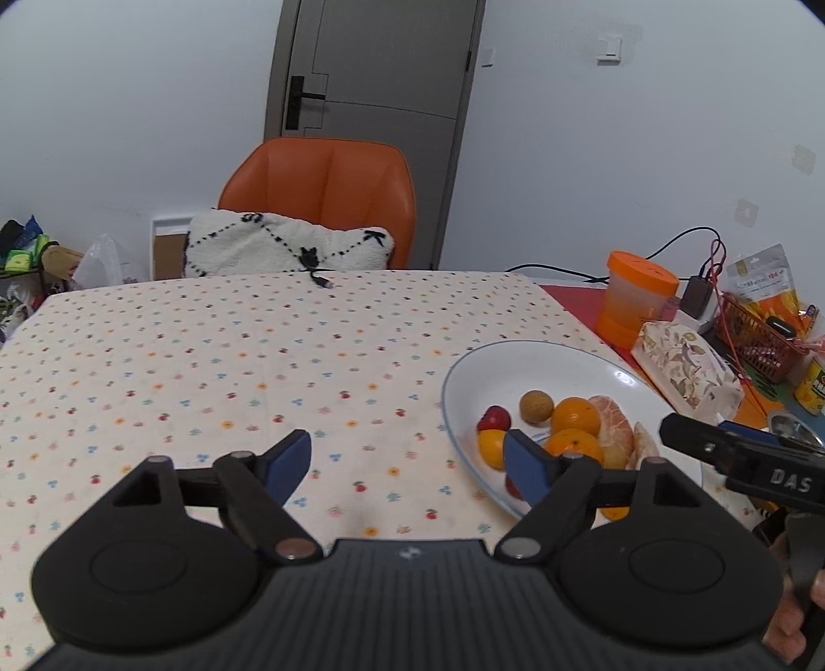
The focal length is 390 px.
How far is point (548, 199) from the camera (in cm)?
114.4
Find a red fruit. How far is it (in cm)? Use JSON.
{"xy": [494, 418], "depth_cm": 24.9}
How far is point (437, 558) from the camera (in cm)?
5.7
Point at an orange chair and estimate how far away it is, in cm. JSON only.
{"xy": [325, 196], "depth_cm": 85.5}
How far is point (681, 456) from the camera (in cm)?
22.6
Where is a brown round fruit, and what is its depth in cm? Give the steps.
Pixel: (537, 406)
Edges: (530, 424), (541, 391)
Size in the image = sqrt((541 - 530)^2 + (424 - 391)^2) = 35 px
Actual size: about 2.6 cm
Depth = focal length * actual size / size in the image = 390 * 2.6 / 35 = 29.0 cm
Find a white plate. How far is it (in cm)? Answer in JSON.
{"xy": [464, 372], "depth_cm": 27.8}
